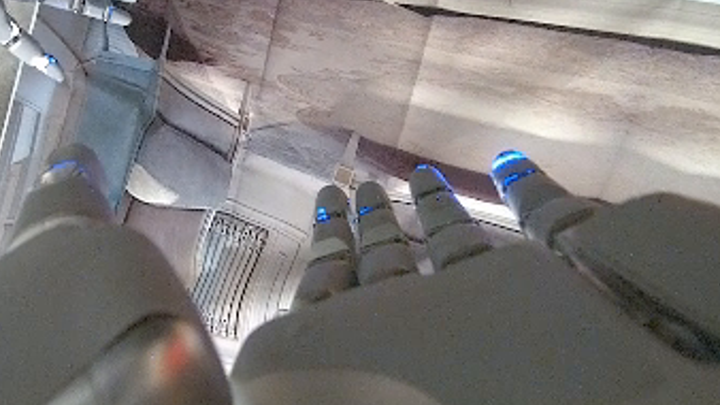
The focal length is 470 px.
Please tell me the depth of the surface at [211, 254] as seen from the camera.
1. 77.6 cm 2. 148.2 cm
1.
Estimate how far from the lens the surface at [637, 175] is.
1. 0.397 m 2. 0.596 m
2.
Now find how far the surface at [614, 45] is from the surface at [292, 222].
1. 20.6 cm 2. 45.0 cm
2.
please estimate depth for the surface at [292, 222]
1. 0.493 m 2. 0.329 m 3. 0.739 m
3.
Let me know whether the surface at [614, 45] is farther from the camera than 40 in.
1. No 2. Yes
1.
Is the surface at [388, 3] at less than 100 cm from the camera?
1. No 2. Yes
2.
